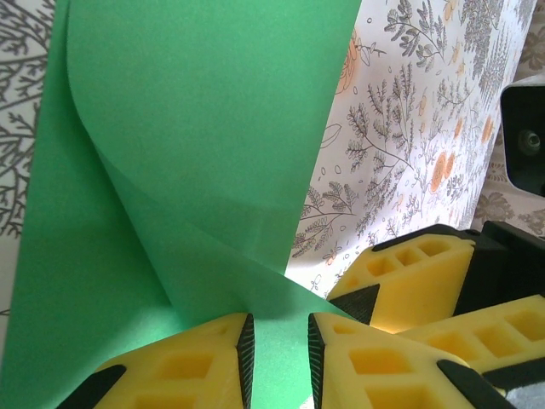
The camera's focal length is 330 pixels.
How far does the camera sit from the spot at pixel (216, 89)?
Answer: 9.2cm
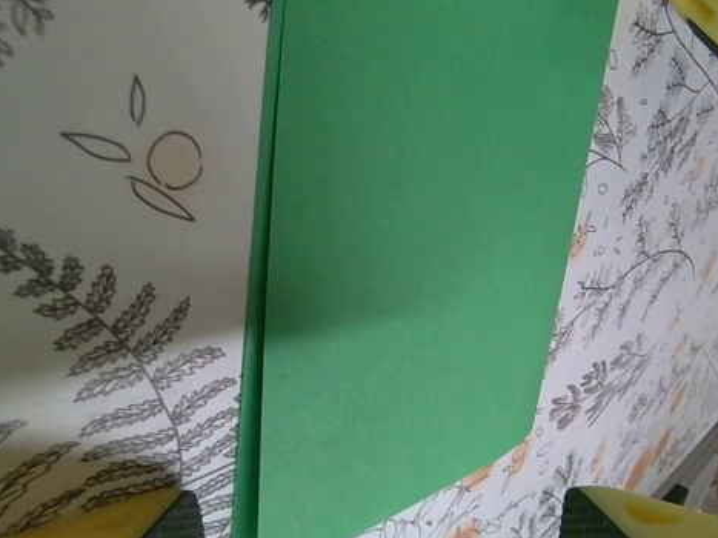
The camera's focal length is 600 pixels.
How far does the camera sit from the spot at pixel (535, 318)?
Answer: 16.6cm
